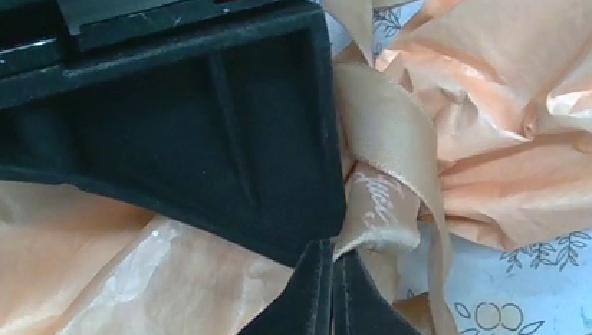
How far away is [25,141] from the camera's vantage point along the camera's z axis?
0.425 ft

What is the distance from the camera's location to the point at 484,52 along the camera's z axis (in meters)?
0.170

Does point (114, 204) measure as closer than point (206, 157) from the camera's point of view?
No

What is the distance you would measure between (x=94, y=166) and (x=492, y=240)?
0.374 feet

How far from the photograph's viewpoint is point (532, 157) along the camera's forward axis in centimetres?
16.4

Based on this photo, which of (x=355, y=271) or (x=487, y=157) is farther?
(x=487, y=157)

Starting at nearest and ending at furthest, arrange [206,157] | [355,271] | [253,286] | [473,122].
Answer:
[355,271], [206,157], [473,122], [253,286]

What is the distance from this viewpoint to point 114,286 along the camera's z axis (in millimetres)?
182

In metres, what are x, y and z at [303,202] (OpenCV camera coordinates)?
(0.002, 0.009, 0.156)

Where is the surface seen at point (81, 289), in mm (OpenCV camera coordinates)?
(-62, 35, 183)

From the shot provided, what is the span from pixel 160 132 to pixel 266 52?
1.18 inches

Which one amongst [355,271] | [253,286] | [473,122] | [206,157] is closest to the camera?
[355,271]

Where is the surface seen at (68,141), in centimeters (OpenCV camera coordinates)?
(-4.7, -0.5, 13.3)

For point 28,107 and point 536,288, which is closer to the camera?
point 28,107

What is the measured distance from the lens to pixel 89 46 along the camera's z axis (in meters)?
0.120

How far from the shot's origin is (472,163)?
0.175m

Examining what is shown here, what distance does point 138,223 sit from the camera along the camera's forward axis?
0.636 feet

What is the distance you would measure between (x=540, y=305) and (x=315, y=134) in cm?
11.0

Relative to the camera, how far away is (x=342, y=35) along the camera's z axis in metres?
0.194

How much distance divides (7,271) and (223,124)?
9.1 centimetres

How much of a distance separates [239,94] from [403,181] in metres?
0.046

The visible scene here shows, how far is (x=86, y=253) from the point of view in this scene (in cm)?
18.7

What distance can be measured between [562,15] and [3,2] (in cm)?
13.0
